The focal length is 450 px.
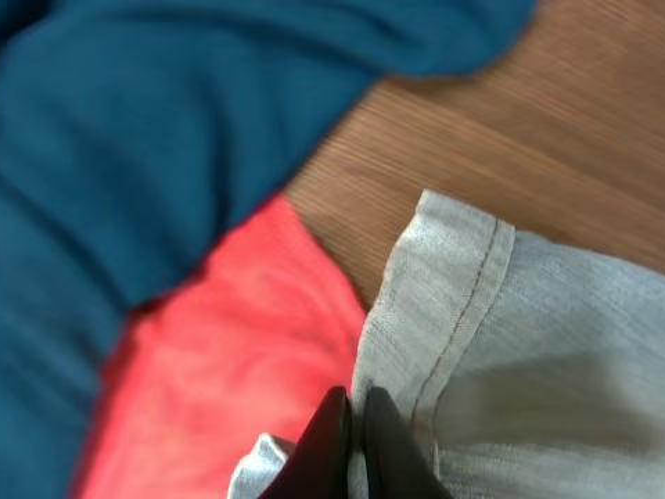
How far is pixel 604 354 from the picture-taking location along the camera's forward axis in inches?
6.62

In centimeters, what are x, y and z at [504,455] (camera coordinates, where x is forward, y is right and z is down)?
(17.1, 6.8, 8.1)

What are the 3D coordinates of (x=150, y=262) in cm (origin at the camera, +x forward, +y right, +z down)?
(14.5, -5.7, 0.4)

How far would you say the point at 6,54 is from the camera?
130mm

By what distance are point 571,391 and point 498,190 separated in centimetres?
8.5

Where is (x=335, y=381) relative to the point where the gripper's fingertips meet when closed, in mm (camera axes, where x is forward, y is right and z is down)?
(64, -4, 13)

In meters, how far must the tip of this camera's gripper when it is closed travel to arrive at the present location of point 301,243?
0.075

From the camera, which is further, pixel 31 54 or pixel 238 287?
pixel 238 287

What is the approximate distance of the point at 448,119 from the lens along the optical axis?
164mm

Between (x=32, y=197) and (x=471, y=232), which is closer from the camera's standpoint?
(x=32, y=197)

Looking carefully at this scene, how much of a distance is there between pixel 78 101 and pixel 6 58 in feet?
0.068

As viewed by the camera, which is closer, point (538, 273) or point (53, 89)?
point (53, 89)

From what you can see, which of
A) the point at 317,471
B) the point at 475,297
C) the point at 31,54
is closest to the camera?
the point at 317,471

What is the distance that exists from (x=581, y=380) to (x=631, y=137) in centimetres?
9.7

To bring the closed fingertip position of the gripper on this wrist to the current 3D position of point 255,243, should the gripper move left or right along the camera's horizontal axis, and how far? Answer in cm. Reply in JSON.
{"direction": "left", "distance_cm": 3.2}

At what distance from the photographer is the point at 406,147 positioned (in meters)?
0.164

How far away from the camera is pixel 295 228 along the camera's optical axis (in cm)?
16.0

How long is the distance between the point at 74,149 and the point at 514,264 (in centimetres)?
14.8

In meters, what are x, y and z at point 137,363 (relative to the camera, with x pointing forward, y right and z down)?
(0.162, -0.068, 0.040)

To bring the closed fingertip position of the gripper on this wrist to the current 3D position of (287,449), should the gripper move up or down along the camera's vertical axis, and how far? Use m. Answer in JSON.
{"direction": "down", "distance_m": 0.037}

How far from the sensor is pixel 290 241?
159 mm

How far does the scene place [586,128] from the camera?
16.5 cm

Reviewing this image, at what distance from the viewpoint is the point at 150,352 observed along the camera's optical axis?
16.2 centimetres

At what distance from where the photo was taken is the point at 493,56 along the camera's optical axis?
15.1cm

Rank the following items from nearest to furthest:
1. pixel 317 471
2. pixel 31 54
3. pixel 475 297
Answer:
pixel 317 471
pixel 31 54
pixel 475 297
